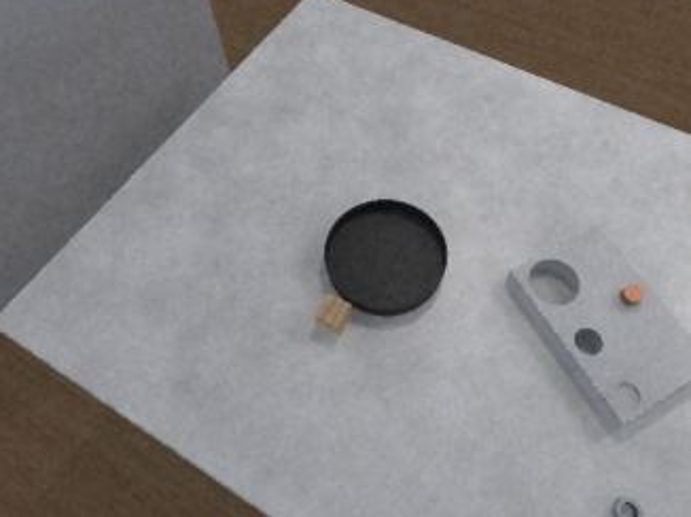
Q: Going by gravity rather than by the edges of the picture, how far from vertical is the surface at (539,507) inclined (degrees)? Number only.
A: 90
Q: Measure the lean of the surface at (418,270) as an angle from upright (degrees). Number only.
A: 90
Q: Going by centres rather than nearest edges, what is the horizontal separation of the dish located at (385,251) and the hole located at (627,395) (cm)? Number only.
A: 24.0
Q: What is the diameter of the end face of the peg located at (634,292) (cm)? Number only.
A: 1.8
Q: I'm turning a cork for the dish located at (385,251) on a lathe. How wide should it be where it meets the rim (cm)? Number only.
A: 11.6
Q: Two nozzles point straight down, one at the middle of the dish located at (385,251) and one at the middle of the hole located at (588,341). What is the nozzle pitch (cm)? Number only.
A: 19.6
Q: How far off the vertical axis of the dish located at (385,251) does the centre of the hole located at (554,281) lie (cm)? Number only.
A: 15.8
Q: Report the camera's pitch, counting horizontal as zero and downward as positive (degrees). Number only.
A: 63
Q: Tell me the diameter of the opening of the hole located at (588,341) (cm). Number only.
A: 2.5
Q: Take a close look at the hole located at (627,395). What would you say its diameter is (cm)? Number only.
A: 2.2
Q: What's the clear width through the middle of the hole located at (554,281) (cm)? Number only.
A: 4.7
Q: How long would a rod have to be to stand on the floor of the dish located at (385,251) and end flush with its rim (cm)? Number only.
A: 1.7
